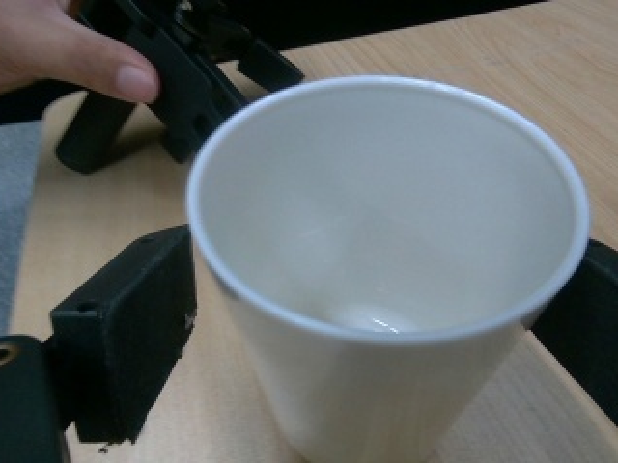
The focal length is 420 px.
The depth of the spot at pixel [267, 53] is 261 mm.
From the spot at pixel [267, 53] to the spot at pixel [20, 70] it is 136 mm.
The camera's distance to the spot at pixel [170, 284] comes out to 80 mm.
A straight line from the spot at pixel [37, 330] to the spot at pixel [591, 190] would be 276 mm long.
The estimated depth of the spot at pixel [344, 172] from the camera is 109 mm.
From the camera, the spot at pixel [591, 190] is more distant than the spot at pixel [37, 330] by 40 mm.
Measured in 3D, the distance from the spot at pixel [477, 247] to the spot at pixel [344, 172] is 38 mm.
